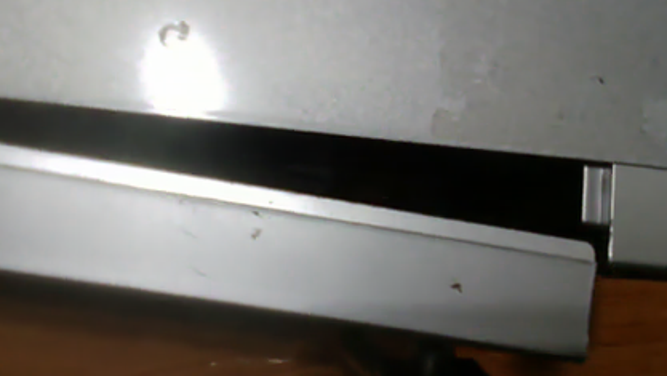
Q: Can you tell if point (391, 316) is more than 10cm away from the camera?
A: Yes.
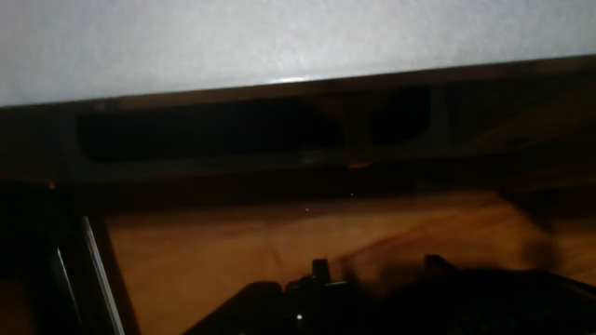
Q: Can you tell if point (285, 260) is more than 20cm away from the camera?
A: Yes.
